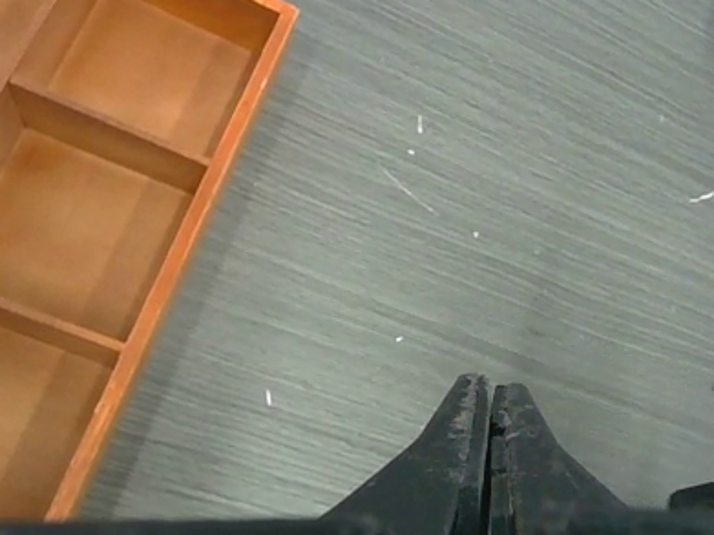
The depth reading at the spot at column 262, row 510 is 14.3 inches.
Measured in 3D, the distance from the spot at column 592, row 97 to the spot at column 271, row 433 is 10.6 inches.
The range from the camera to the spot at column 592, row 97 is 18.3 inches.
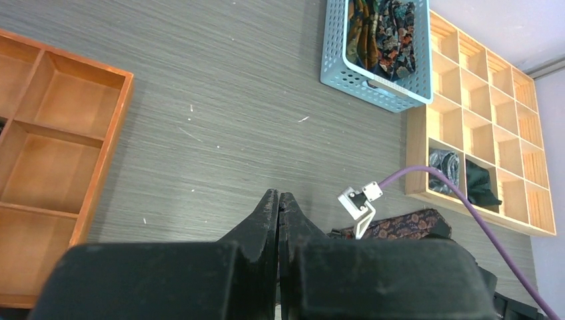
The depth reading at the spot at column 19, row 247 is 11.7 inches.
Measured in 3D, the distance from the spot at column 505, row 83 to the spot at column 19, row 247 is 40.5 inches.
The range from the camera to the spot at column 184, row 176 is 15.3 inches.
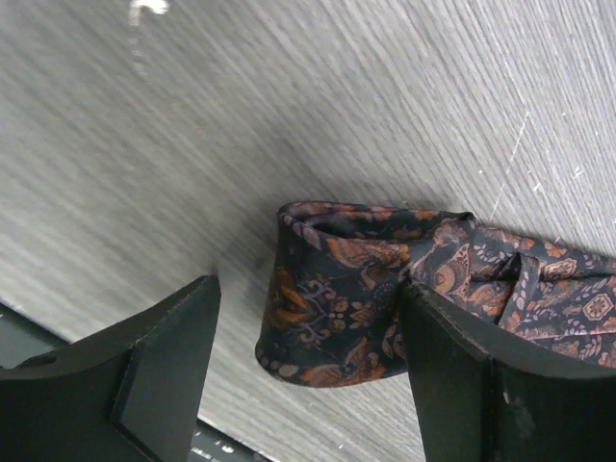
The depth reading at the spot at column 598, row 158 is 7.4 inches.
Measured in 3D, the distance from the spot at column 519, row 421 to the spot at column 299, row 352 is 3.1 inches.
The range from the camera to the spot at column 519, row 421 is 2.5 inches.
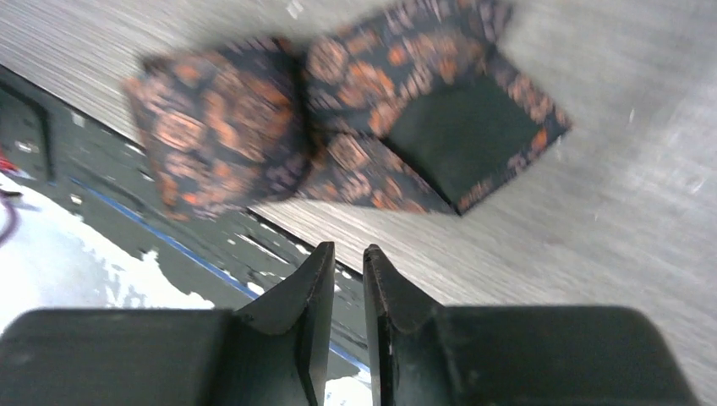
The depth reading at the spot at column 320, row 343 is 3.8 inches.
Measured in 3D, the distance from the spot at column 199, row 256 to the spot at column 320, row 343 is 7.7 inches.
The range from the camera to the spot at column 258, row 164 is 5.9 inches.
